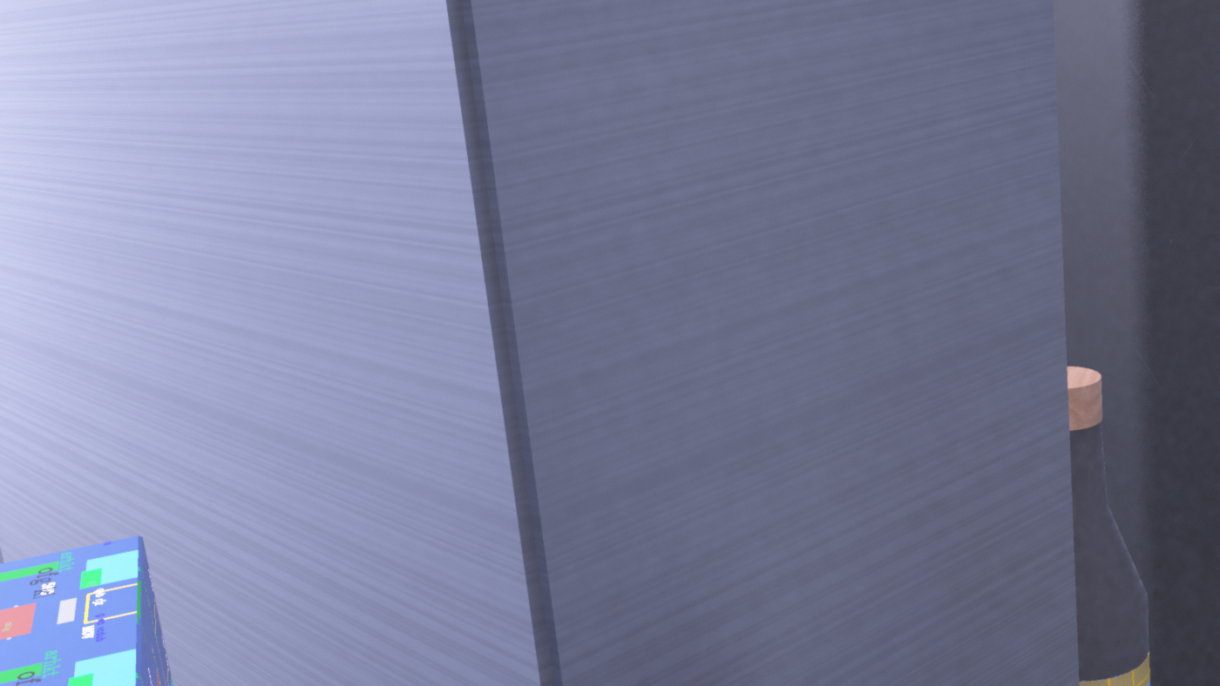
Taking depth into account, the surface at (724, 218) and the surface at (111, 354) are 23.7 cm apart.
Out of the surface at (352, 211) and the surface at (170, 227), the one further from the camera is the surface at (170, 227).
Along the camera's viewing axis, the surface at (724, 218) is 33.8 cm out.
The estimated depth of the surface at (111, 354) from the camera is 48.2 cm.
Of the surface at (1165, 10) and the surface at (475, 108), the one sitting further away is the surface at (1165, 10).
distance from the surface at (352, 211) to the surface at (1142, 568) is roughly 75.9 cm
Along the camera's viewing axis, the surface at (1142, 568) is 96.0 cm out.
